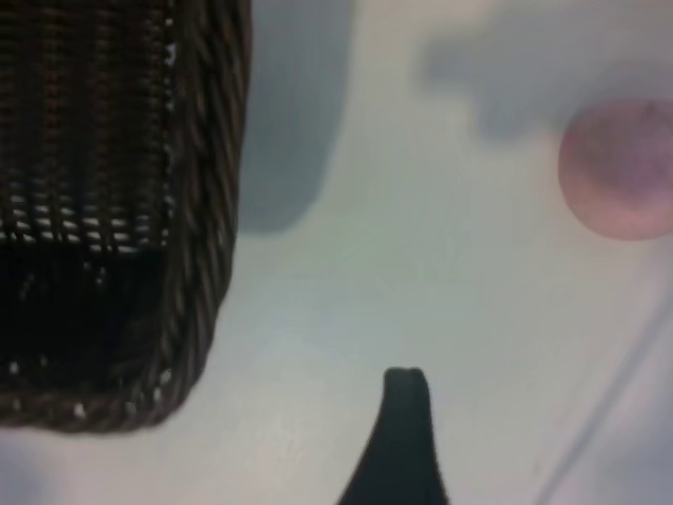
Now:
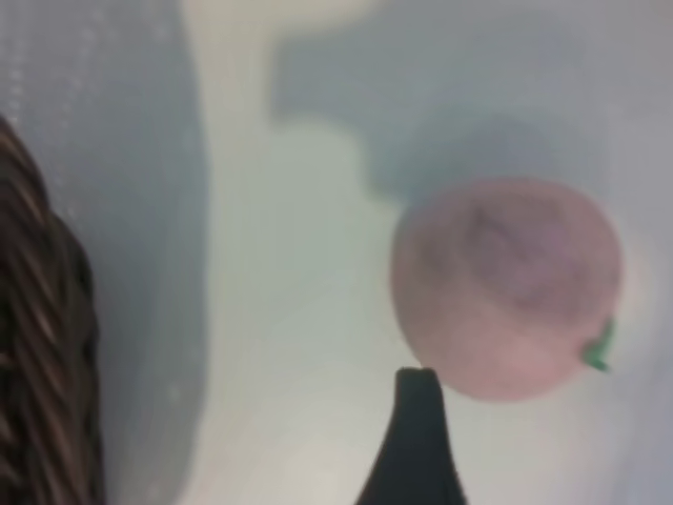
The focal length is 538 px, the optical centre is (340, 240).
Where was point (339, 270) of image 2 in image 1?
[501, 174]
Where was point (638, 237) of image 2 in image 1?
out of view
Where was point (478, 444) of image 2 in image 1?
[552, 318]
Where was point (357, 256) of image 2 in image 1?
[516, 169]
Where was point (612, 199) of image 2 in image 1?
out of view
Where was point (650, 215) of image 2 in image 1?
out of view
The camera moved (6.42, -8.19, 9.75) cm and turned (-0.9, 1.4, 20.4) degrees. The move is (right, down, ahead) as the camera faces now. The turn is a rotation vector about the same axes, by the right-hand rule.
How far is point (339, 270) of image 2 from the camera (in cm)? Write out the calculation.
Same point in image 1: (501, 174)
Lens distortion: small
Corrected for the turn = (501, 174) rotated by (0.9, -1.4, -20.4) degrees = (453, 116)
Disparity in y = 116 - 270 = -154 px
Pixels from centre = 116 - 240 = -124 px
Depth = (focal length · move down - pixels from centre · move ahead) / disparity = (538 · (-8.19) - (-124) · 9.75) / (-154) = (-4406.22 - (-1209)) / (-154) = -3197.22 / (-154) = 20.8 cm
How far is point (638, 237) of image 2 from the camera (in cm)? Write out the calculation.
Same point in image 1: out of view, so can't triangulate
Depth ≈ 21.0 cm
